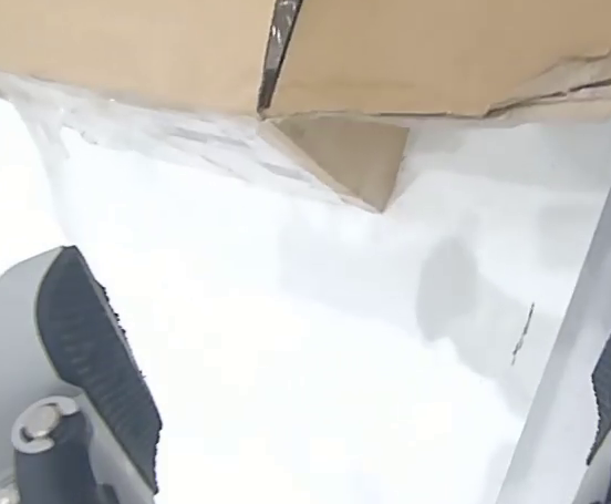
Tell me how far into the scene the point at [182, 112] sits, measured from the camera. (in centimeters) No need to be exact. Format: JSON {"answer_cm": 21}
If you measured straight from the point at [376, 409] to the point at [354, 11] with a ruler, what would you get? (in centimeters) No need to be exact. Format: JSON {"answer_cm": 23}
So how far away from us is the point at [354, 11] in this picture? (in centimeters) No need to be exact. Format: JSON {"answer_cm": 16}
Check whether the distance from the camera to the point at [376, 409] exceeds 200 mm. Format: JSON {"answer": true}
